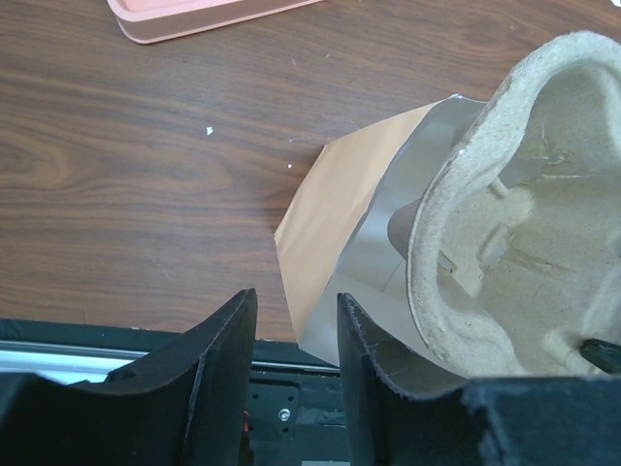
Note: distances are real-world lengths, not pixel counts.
[request] Can you estimate how far the spot at pixel (27, 154) is from the spot at pixel (223, 179)?
[reply] 0.19 meters.
[request] What's the z-distance of the spot at pixel (223, 179) from the camera?
[reply] 0.39 meters.
[request] What's the camera depth reading for the spot at pixel (120, 440)?
[reply] 0.05 meters.
